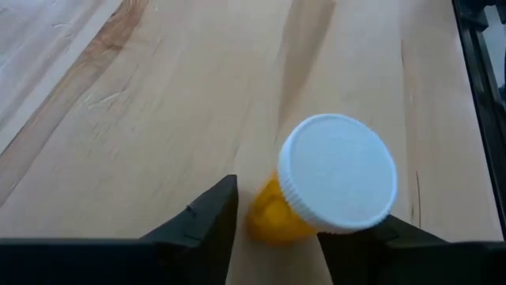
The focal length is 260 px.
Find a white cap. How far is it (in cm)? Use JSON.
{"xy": [317, 189], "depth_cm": 5.3}
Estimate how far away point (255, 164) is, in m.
0.116
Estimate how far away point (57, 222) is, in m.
0.091
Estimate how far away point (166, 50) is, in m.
0.132
